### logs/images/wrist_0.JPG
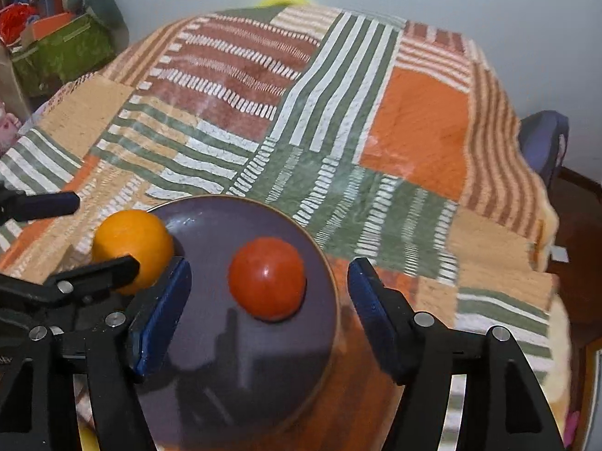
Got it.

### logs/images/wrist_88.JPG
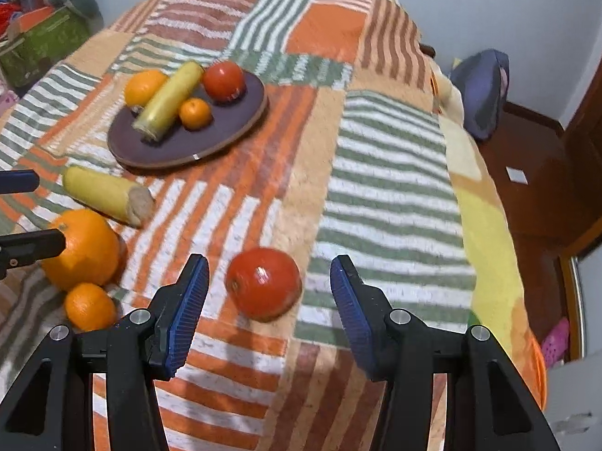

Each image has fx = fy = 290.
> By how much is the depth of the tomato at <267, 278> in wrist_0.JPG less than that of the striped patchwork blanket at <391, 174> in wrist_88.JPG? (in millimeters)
91
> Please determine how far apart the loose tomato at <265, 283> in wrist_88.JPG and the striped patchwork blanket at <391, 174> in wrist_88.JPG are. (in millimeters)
161
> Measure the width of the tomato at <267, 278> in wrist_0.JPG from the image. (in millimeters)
45
